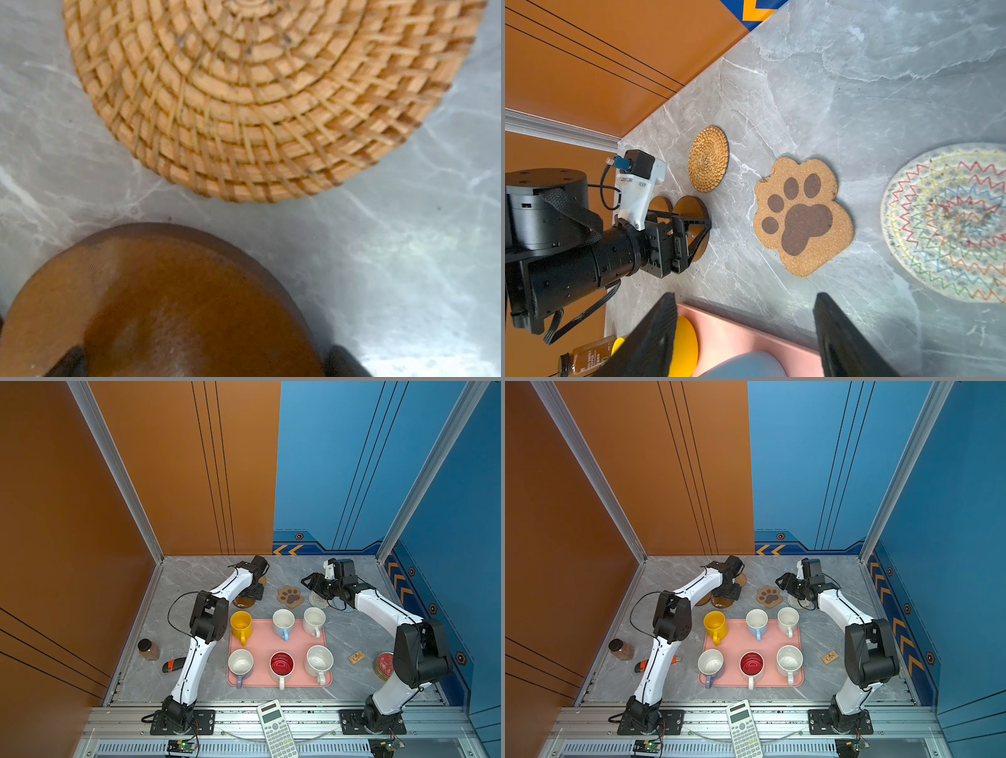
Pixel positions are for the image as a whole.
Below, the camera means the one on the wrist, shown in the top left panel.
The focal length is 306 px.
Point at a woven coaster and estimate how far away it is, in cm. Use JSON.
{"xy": [272, 55], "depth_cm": 8.0}
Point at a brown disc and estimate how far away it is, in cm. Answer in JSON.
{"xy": [181, 290], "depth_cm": 8.8}
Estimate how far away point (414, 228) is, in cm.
8.5
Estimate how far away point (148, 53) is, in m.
0.084
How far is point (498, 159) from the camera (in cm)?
7.9
